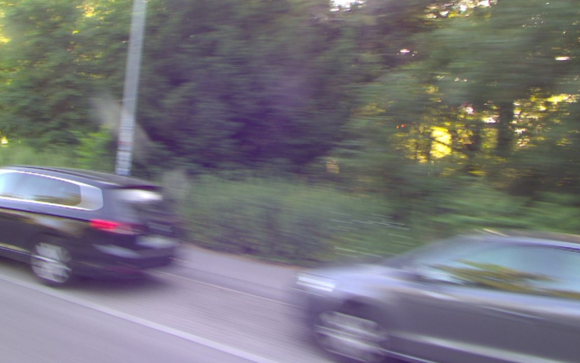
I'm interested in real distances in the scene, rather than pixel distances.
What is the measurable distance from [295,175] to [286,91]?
2209 mm

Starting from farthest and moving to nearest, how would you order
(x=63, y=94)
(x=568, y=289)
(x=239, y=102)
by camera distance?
(x=63, y=94) → (x=239, y=102) → (x=568, y=289)

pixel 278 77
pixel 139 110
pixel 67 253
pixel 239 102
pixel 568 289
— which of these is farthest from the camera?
pixel 139 110

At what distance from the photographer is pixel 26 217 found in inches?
259

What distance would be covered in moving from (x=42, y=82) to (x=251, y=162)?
27.8 feet

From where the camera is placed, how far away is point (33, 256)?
656 cm

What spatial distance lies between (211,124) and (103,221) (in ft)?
18.9

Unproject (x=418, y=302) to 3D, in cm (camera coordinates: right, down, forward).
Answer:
(112, 103, 476)

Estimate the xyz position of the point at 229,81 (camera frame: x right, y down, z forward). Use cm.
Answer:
(-138, -217, 1173)

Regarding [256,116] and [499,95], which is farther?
[256,116]

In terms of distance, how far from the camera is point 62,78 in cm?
1600

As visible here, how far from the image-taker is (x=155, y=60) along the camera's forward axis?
42.8 ft

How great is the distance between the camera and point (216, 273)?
8522mm

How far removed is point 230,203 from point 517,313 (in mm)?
6783

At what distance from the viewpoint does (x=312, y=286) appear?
17.8 ft

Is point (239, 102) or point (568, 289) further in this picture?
point (239, 102)

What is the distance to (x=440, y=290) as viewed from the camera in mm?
4727

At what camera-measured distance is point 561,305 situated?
4358mm

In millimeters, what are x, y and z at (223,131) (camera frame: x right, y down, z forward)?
(-1539, -1090, 11812)

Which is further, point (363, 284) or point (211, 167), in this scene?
point (211, 167)

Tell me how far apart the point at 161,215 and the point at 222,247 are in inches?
147

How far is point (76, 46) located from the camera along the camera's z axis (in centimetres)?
1657

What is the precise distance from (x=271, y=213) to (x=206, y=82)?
409 cm
